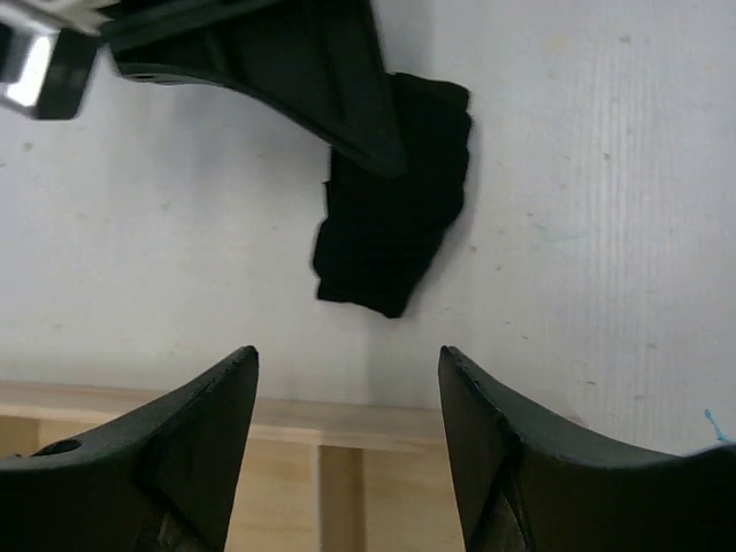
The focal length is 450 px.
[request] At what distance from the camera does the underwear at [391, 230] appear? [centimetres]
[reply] 23 cm
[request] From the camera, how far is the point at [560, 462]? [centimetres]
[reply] 6 cm
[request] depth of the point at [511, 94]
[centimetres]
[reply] 22 cm
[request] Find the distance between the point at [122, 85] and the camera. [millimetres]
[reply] 287 mm
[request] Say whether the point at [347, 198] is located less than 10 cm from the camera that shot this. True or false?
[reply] false
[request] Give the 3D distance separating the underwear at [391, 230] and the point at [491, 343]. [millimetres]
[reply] 75 mm
